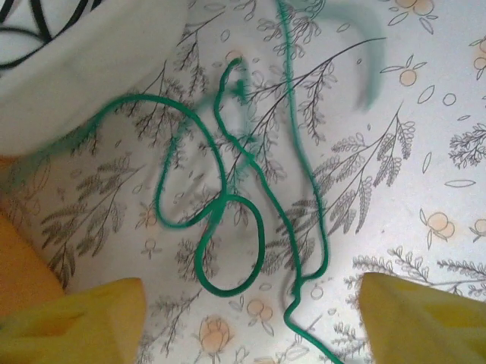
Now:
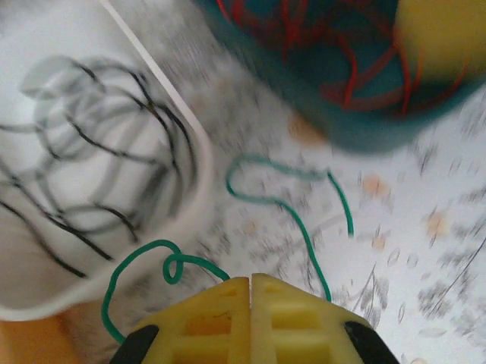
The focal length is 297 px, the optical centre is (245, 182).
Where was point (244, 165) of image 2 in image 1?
out of view
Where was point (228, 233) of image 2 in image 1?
[205, 66]
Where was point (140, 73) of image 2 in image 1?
out of view
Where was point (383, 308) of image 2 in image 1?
[405, 157]
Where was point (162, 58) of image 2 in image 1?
out of view
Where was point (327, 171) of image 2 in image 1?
out of view
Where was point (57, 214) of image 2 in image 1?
out of view
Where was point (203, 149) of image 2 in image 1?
out of view
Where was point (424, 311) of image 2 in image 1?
[454, 159]
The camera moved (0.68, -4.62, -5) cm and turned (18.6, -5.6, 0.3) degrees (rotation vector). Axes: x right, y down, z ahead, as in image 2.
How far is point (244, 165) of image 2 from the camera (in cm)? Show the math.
Match in image 1: out of view, so can't triangulate
Depth by eye ~ 23.7 cm
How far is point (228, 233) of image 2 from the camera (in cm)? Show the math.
Match in image 1: (205, 66)
Lens distortion: small
With the camera's turn undone = (205, 66) rotated by (-18.6, 5.6, -0.3) degrees = (236, 168)
Disparity in y = 168 - 233 = -65 px
Pixels from centre = 168 - 182 = -14 px
Depth = (focal length * move down - pixels from centre * move ahead) / disparity = (297 * (-4.62) - (-14) * (-5)) / (-65) = (-1372.14 - 70) / (-65) = -1442.14 / (-65) = 22.2 cm
